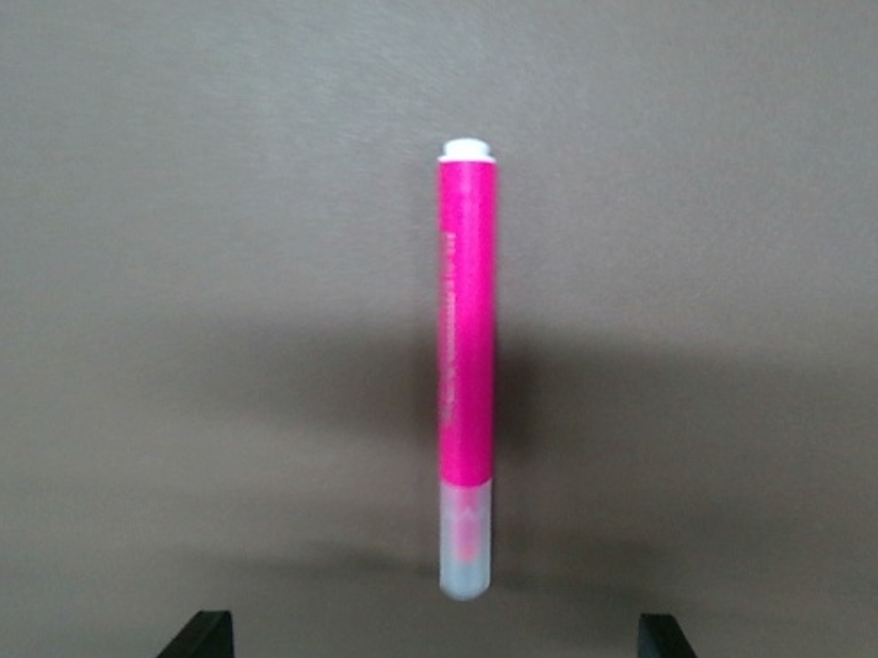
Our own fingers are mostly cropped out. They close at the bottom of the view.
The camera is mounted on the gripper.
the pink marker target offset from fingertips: 0.2 inches right / 2.6 inches up / 1.6 inches forward.
